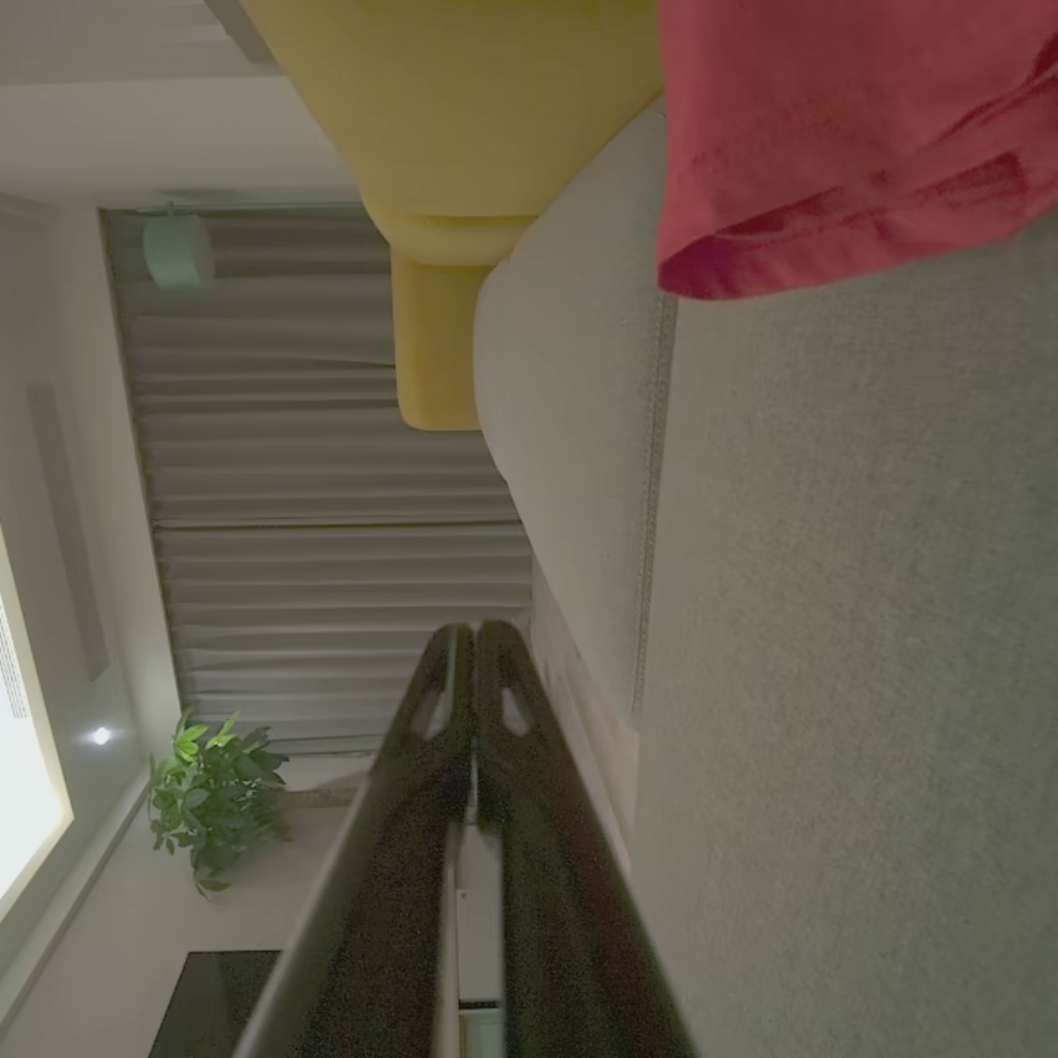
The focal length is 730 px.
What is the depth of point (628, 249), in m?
0.574
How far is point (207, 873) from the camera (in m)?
3.327
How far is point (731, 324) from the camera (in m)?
0.299
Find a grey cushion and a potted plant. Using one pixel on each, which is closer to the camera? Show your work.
Grey cushion: at (1026, 776), depth: about 15.0 cm
Potted plant: at (215, 783), depth: about 333.1 cm
Depths: 15.0 < 333.1
Closer: grey cushion
